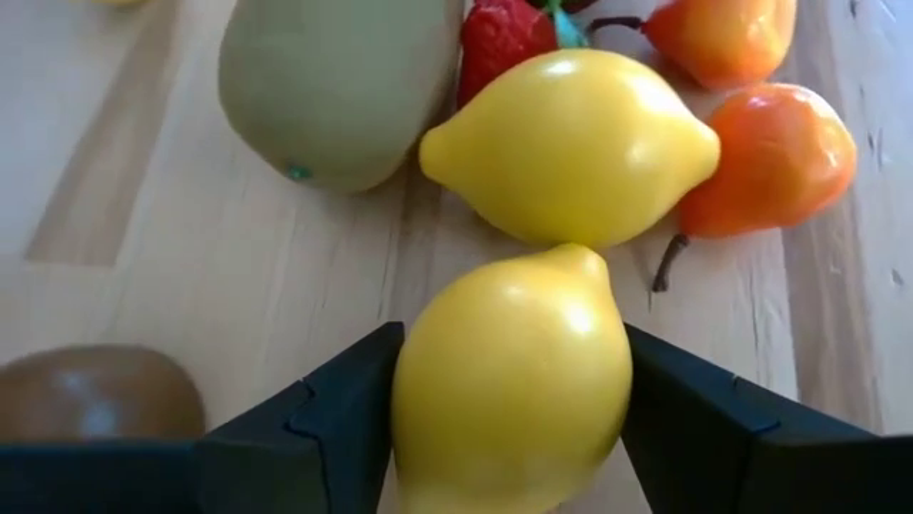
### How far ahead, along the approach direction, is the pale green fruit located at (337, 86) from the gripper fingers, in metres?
0.007 m

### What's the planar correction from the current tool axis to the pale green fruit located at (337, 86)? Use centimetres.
Left by 3.7 cm; up by 5.5 cm

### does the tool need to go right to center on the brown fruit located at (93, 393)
No

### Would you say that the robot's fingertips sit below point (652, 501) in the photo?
No

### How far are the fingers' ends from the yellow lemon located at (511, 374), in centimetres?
3.9 cm

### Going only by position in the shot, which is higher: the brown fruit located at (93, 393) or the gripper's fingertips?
The gripper's fingertips

